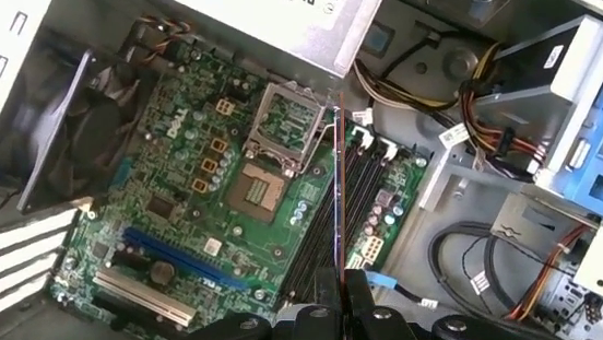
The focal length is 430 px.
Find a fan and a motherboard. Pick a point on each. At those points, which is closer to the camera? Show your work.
Fan: pixel (78, 101), depth ≈ 22.3 cm
Motherboard: pixel (212, 225), depth ≈ 35.9 cm
Compare the depths: 22.3 < 35.9
Closer: fan
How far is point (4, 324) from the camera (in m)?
0.32
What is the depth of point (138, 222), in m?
0.36
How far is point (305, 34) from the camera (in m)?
0.21
